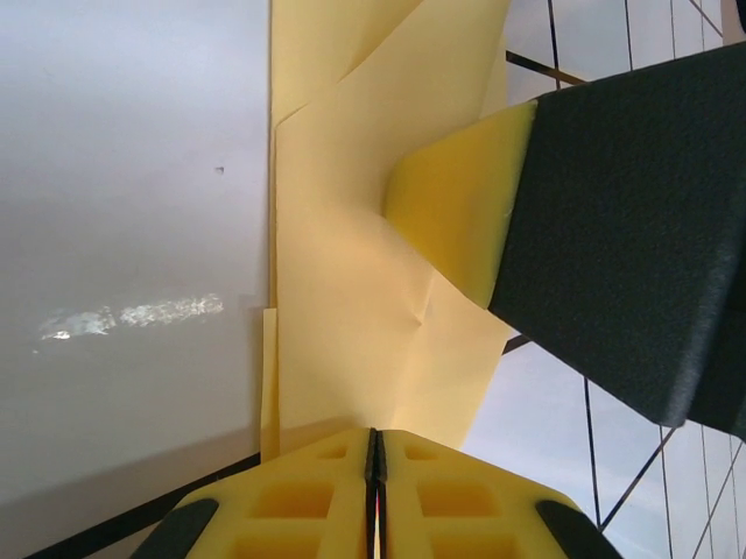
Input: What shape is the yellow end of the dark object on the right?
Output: It is a tapered wedge with a rounded tip.
Input: With depth held fixed, what translation aligns the gripper with the sheet @ (350, 315) (meters)? Positive means right and down.
Output: -0.006, -0.018
Input: the depth at the sheet @ (350, 315) (meters)?
Output: 0.107
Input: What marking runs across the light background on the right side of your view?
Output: Thin dark crisscrossing lines
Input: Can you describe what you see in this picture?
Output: Yellow gripper fingers at the bottom edge face some pale yellow paper-like sheets between a glossy whitish surface and a light background crossed by dark lines, with a black and yellow object reaching in from the right.
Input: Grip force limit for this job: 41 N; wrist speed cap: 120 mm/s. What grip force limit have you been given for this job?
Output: The grip force limit is 41 N.
